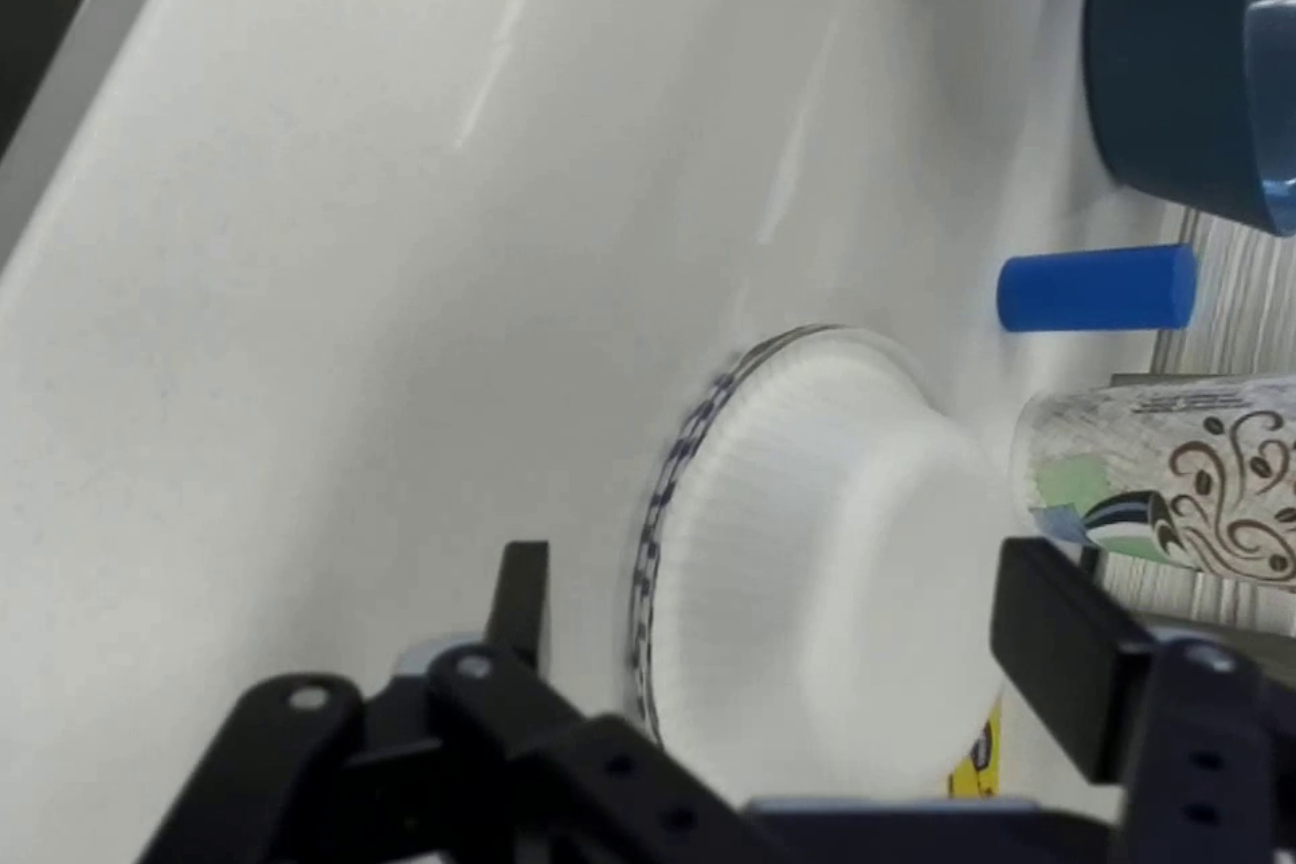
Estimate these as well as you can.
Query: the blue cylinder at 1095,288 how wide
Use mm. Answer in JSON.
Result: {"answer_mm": 29}
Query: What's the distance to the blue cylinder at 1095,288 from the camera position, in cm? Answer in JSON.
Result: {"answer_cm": 35}
